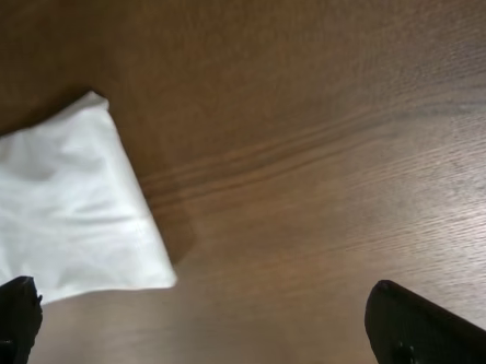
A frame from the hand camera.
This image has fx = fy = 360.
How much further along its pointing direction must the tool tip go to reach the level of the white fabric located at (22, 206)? 19.9 centimeters ahead.
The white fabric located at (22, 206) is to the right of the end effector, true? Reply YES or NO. NO.
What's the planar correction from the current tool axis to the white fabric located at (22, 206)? You'd move 16.2 centimeters left and 9.1 centimeters down.
